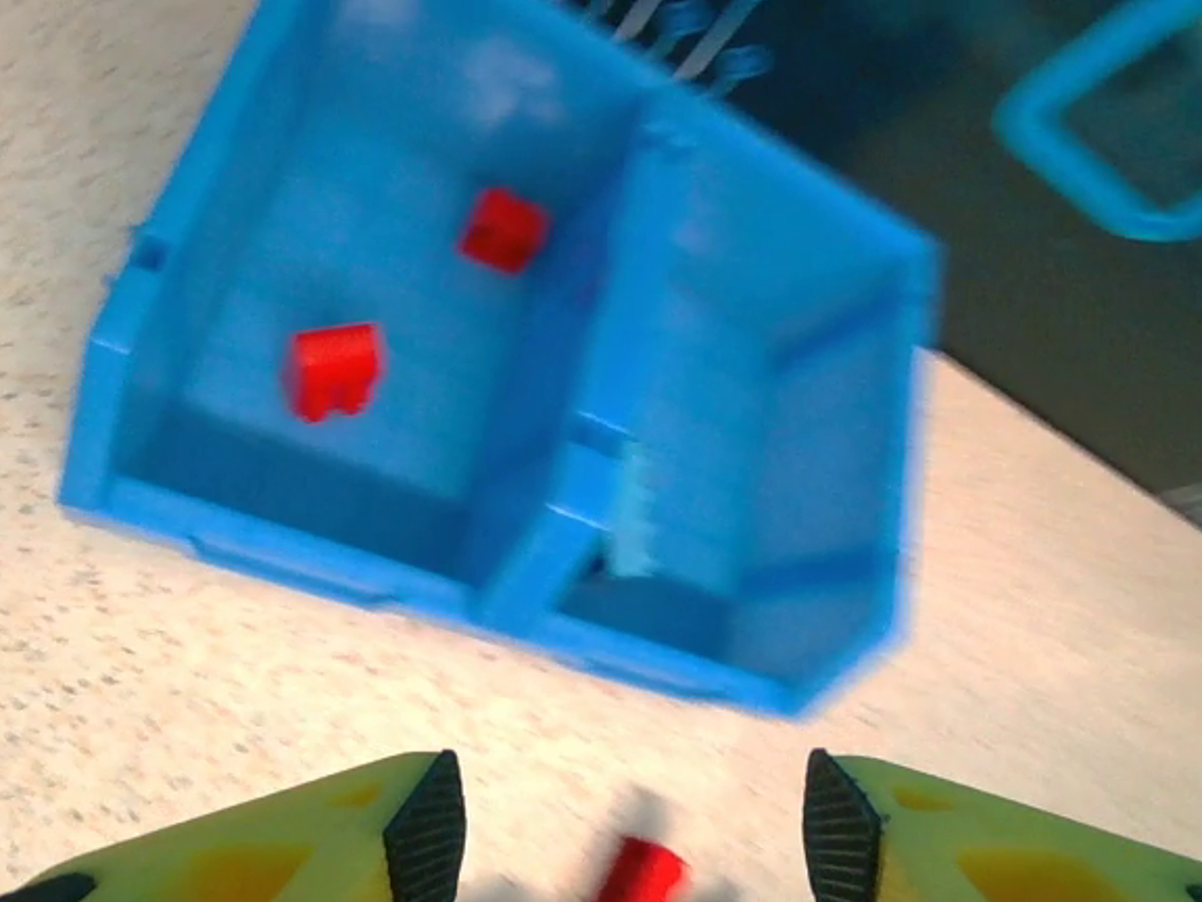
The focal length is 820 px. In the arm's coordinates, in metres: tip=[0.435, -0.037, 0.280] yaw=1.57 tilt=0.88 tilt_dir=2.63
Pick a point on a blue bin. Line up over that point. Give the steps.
Blue bin: at (499, 591)
Spot straight below the gripper: (293, 740)
Offset right in the picture ≈ 0.056 m
Offset up in the picture ≈ 0.054 m
Picture right, in the arm's axes = (cos(yaw), sin(yaw)) = (cos(1.57), sin(1.57)) = (0.001, 1.000)
Picture up, in the arm's axes = (-sin(yaw), cos(yaw)) = (-1.000, 0.001)
Move = offset right * picture right + offset up * picture up = 0.056 * (0.001, 1.000) + 0.054 * (-1.000, 0.001) = (-0.054, 0.056) m
Goal = tip + move = (0.435, -0.037) + (-0.054, 0.056) = (0.381, 0.019) m
Length of the move = sqrt((-0.054)^2 + 0.056^2) = 0.078 m
Lined up before the move (within 0.02 m)? 0.078 >= 0.02, so no
